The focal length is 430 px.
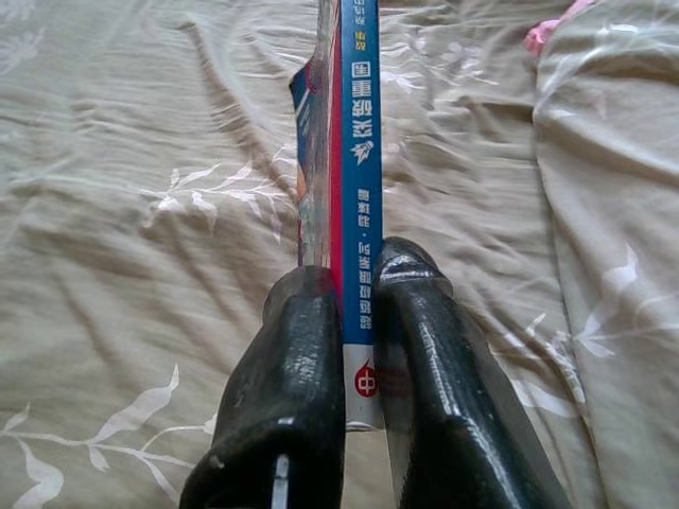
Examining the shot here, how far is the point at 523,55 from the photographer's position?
0.453 metres

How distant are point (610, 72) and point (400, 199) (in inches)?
7.40

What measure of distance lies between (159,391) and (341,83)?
0.271m

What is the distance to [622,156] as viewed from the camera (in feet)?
0.960

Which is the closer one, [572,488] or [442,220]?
[572,488]

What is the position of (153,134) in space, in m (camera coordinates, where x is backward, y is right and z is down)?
(-0.415, -0.179, -0.114)

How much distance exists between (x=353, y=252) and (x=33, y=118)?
0.481m

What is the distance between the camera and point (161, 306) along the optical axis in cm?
32.5

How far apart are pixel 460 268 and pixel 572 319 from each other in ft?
0.276

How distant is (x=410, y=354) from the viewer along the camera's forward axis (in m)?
0.063

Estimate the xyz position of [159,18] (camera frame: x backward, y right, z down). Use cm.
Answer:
(-50.5, -21.0, -27.8)

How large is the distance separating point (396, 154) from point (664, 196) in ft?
0.662

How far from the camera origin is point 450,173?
38.9 centimetres

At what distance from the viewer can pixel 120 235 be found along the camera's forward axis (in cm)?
35.3

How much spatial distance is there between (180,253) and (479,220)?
0.251 meters

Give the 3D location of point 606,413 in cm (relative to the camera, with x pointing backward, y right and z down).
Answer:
(-25.3, 16.3, 9.8)

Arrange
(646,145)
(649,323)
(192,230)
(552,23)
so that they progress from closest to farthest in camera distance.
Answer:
(649,323)
(646,145)
(192,230)
(552,23)

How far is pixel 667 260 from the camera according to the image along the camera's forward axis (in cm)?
25.2

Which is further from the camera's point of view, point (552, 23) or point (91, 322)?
point (552, 23)

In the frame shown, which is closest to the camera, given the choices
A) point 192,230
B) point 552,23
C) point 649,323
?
point 649,323

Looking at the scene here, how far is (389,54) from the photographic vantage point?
46.4 cm

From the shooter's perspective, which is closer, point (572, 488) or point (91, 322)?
point (572, 488)

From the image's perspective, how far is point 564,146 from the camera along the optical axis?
1.112 ft
